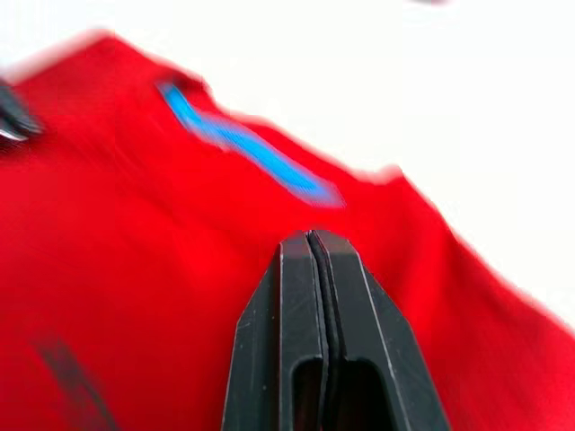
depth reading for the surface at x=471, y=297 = 96 mm.
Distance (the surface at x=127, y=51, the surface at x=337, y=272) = 183 mm.
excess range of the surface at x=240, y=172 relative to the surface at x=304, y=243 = 61 mm.
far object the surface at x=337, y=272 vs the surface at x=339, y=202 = The surface at x=339, y=202.
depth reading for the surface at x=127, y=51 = 189 mm.
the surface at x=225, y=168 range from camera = 142 mm.
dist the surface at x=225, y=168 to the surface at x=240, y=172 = 6 mm.
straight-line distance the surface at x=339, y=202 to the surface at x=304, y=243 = 54 mm.
